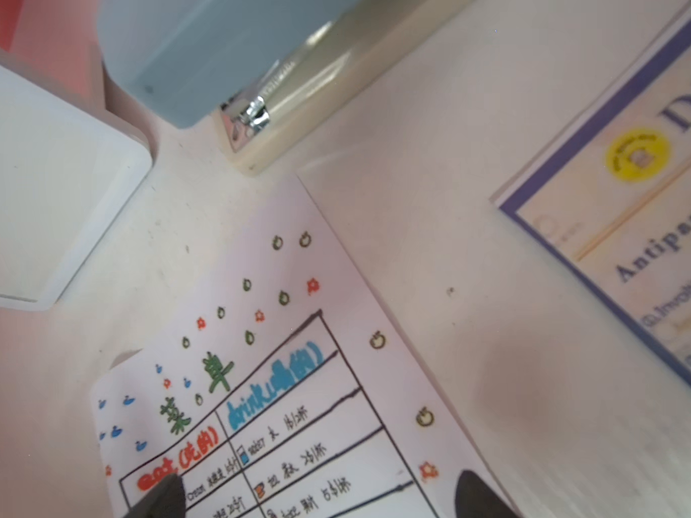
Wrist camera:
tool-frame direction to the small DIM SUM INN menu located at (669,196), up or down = Up.
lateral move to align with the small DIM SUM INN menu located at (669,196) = Right by 9.1 centimeters.
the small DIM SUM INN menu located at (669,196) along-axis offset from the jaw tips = 2.9 centimeters.
